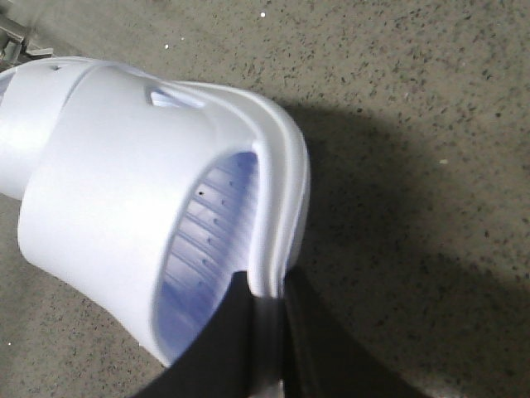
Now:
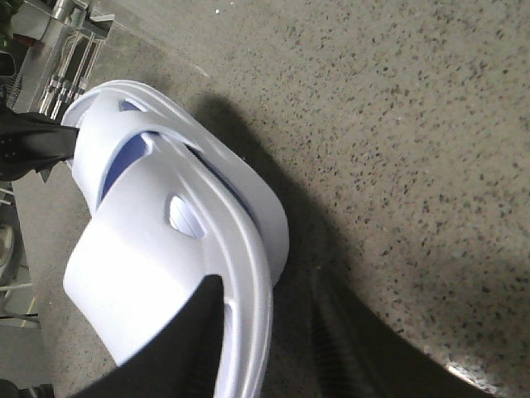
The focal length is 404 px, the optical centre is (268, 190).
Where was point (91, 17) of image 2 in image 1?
[27, 51]
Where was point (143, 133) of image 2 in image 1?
moved
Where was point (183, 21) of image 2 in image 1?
[129, 56]
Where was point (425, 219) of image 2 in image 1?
[423, 282]
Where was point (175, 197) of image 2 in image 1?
moved
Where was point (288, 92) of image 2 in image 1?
hidden
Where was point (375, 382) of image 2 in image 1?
on the gripper
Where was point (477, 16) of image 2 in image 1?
[458, 55]
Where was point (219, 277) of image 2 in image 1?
on the gripper
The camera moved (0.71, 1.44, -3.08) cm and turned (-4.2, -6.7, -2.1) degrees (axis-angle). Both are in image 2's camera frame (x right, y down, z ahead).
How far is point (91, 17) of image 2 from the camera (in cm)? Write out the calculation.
Same point in image 1: (27, 51)
Lens distortion: small
With the camera's turn undone = (27, 51) rotated by (4.2, 6.7, 2.1) degrees = (87, 19)
Disparity in x = 87 - 91 = -4 px, too small to triangulate
Depth ≈ 91.0 cm
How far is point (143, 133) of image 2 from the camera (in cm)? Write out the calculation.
Same point in image 1: it moved, so can't triangulate
Depth ≈ 24.6 cm
